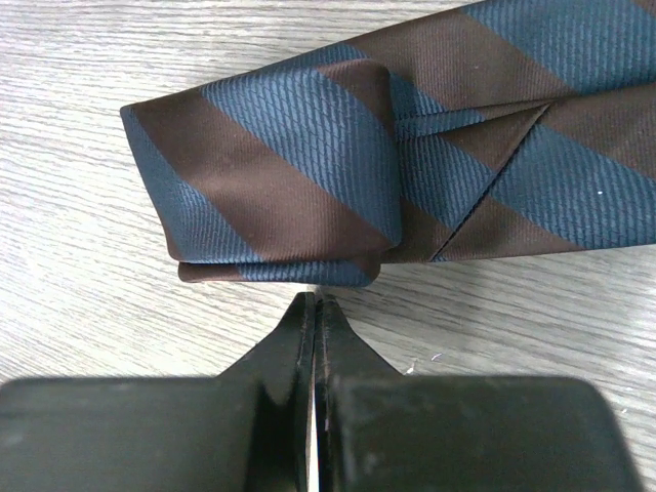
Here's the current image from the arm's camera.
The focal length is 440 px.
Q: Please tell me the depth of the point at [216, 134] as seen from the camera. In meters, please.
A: 0.106 m
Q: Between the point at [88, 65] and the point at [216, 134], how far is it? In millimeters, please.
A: 107 mm
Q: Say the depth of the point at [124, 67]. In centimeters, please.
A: 16.7 cm
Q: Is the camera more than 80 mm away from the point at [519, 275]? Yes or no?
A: yes
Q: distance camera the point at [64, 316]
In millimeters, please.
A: 218 mm
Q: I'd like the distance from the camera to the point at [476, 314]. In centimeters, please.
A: 13.0 cm
